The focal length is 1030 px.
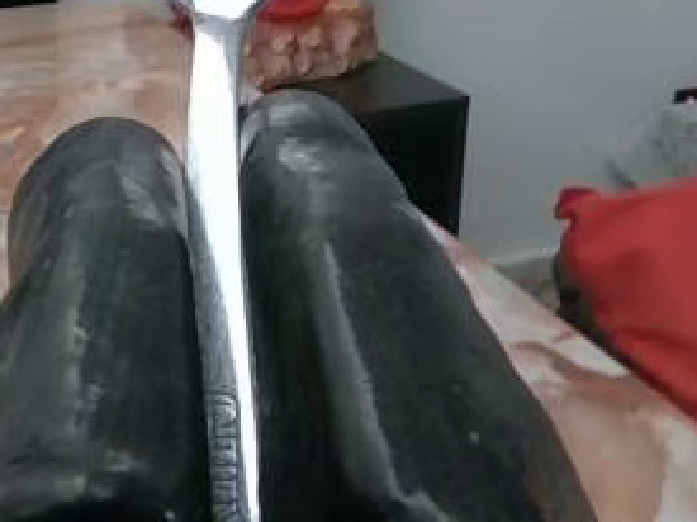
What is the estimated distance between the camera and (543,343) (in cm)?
40.8

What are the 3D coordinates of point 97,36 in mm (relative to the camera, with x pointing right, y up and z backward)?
(-207, 185, -829)

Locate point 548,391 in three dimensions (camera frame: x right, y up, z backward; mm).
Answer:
(69, -46, -378)

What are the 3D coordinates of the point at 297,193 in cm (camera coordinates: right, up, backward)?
(-0.4, 0.5, -8.0)

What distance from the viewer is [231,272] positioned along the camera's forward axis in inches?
3.24

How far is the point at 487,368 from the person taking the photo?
0.231ft

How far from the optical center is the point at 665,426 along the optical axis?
1.195 ft

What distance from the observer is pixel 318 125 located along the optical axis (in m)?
0.092

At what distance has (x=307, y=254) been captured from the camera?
7.3 cm

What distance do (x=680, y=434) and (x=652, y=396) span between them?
24 mm

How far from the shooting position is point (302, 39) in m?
1.255

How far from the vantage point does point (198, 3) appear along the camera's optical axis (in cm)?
11.4

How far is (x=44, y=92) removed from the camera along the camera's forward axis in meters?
0.689
